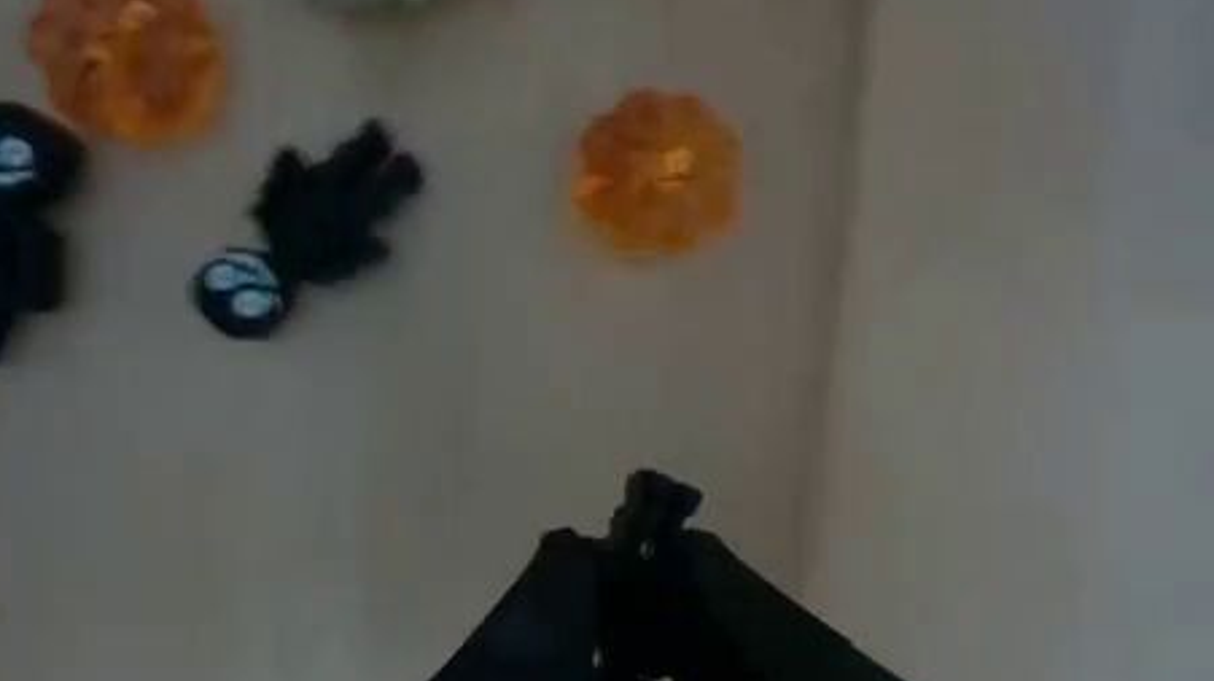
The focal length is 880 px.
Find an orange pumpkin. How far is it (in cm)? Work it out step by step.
Location: (125, 41)
Edges: (50, 85), (204, 15)
Apparent span = sqrt((204 - 50)**2 + (85 - 15)**2) = 169 px
Real span ~ 2.2 cm
Depth = focal length * real span / apparent span = 880 * 2.2 / 169 = 11.5 cm
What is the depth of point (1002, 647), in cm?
14.0
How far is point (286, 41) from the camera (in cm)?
12.3
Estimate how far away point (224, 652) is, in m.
0.13
